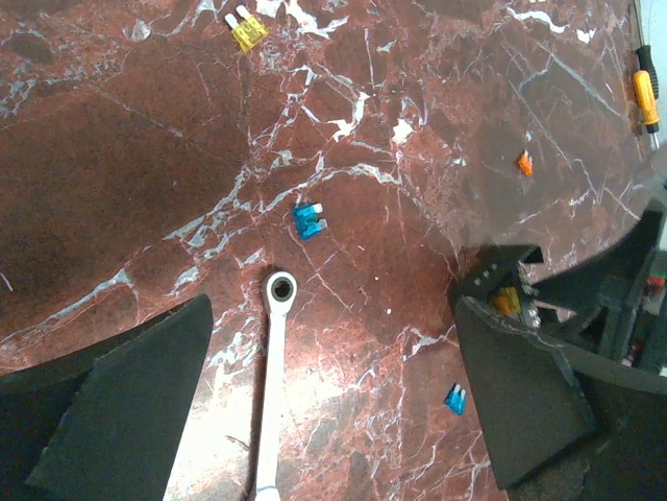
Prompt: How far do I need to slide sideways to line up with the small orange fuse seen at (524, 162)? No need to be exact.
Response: right by 18 cm

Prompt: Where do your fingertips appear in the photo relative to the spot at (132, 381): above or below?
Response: above

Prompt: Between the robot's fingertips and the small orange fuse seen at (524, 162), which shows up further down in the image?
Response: the robot's fingertips

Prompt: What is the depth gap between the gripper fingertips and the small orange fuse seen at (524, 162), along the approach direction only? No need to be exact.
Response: 22 cm

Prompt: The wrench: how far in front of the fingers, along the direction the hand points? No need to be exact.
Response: 4 cm

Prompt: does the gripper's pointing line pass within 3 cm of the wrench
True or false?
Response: false

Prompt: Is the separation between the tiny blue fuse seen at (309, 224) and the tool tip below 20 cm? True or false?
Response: true

